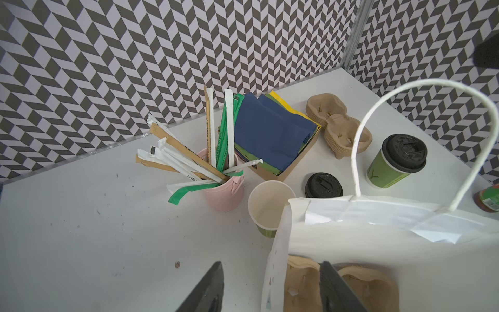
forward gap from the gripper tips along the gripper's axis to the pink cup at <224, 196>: 0.234 metres.
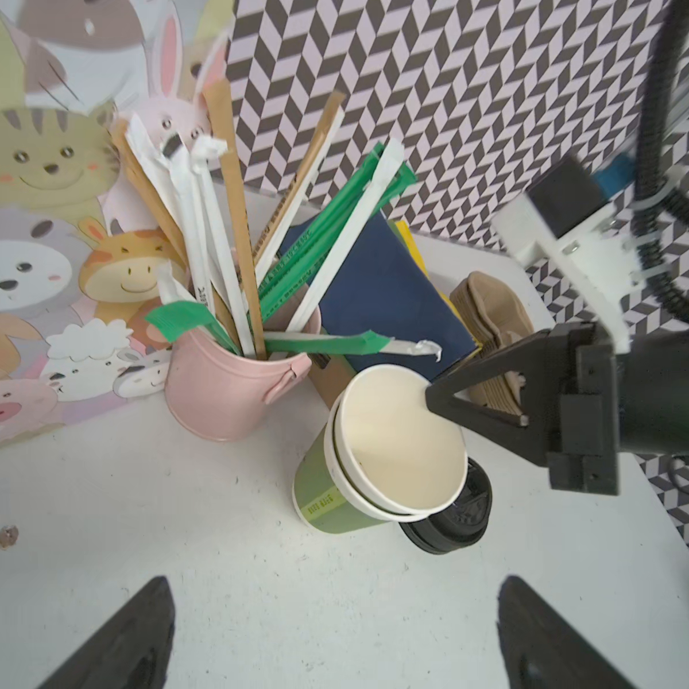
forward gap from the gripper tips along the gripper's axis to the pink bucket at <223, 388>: 0.167 metres.
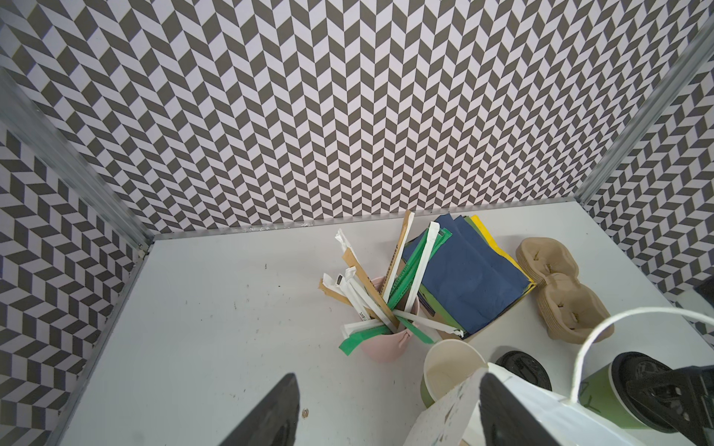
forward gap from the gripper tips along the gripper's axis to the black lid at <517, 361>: 0.227 metres.
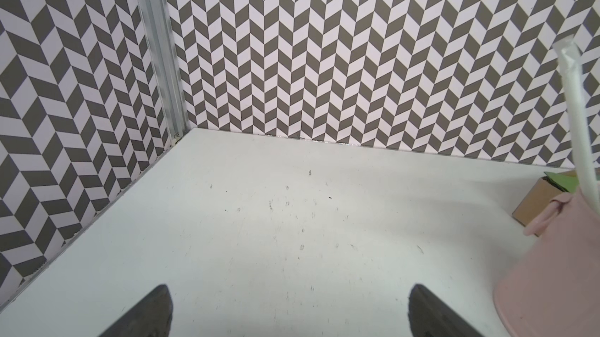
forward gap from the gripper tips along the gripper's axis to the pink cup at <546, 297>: 0.053 metres.
